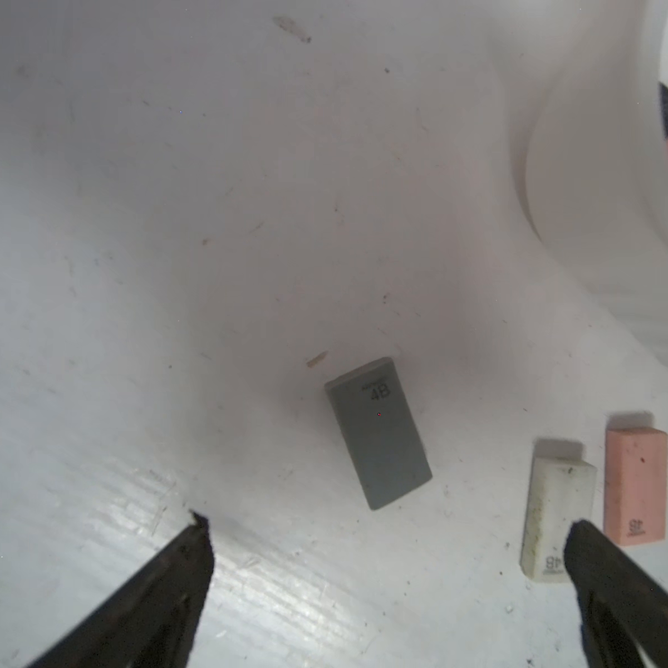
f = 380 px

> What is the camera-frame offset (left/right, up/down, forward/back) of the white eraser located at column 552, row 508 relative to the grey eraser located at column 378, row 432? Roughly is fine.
Right by 7 cm, then down by 3 cm, then forward by 2 cm.
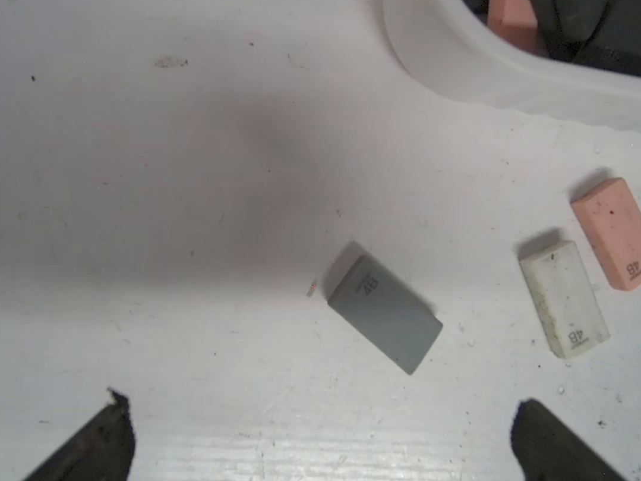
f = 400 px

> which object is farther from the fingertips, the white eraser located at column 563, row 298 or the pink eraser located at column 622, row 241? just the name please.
The pink eraser.
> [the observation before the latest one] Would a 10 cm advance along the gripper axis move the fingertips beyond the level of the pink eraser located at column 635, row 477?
Yep.
